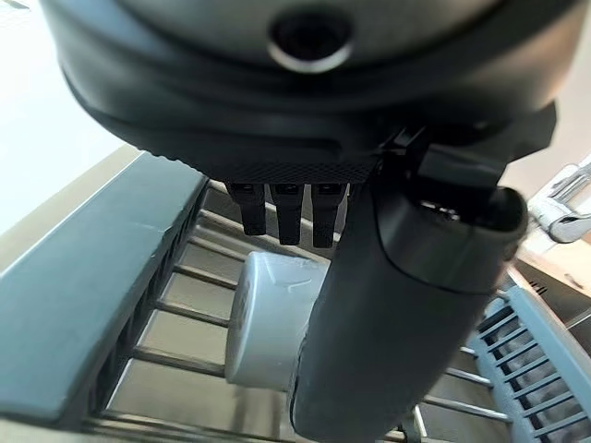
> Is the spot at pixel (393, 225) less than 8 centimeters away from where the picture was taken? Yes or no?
yes
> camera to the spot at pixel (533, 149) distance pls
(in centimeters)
I'd estimate 6.1 centimeters.
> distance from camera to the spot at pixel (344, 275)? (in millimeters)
I'd say 70 millimeters.
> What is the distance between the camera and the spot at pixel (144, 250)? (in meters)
I'd estimate 0.106 meters.
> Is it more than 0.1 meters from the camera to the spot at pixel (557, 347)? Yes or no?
yes
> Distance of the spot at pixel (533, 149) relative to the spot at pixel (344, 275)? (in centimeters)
Roughly 5.0 centimeters.
